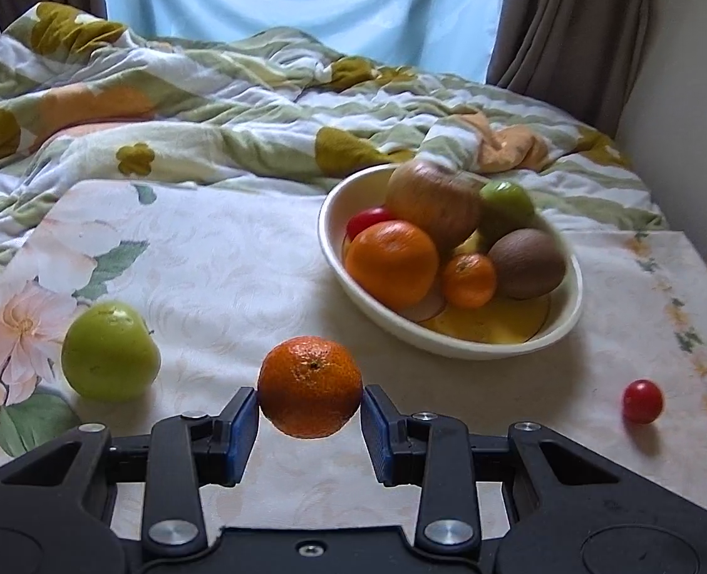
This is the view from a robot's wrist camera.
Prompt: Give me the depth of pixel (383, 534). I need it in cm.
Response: Approx. 6.3 cm

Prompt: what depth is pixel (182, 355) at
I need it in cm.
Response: Approx. 25.6 cm

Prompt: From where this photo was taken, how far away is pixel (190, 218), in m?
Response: Approx. 0.345 m

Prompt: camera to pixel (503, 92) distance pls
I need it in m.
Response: Approx. 1.189 m

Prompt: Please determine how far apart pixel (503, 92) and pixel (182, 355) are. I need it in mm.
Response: Approx. 1221 mm

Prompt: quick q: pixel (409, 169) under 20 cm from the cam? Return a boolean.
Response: False

